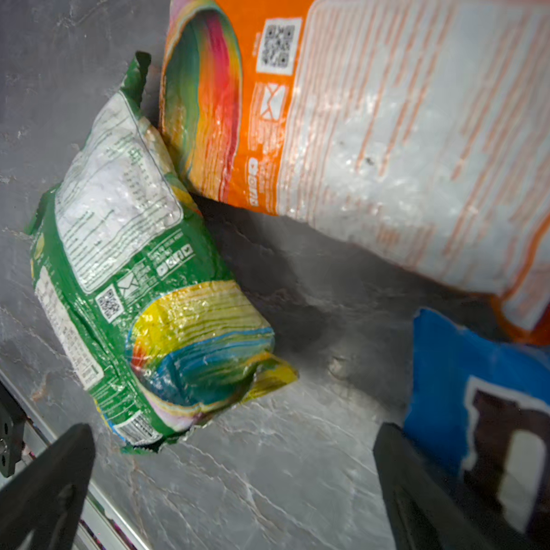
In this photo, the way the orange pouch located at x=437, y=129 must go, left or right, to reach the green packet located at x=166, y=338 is left.
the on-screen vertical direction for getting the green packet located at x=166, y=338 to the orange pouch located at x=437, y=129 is up
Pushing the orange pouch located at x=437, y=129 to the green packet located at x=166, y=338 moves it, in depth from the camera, farther
